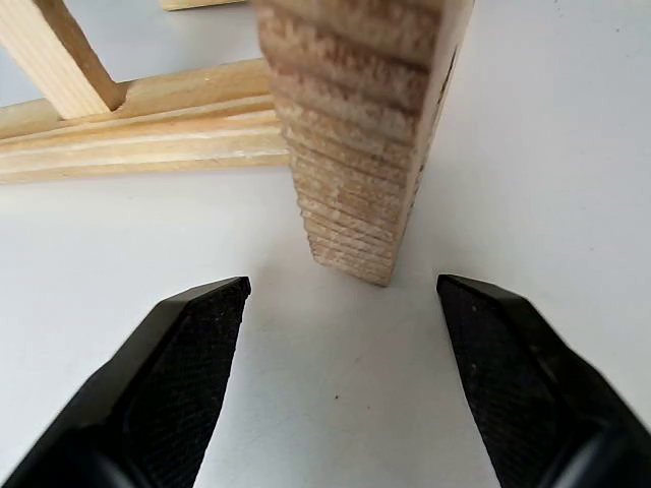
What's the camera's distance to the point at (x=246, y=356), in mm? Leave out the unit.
96
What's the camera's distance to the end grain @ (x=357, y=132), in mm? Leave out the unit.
55
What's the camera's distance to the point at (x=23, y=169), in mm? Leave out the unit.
139
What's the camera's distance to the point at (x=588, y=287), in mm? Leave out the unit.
95
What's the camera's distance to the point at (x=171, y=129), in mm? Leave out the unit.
118
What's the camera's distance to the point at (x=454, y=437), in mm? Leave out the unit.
78
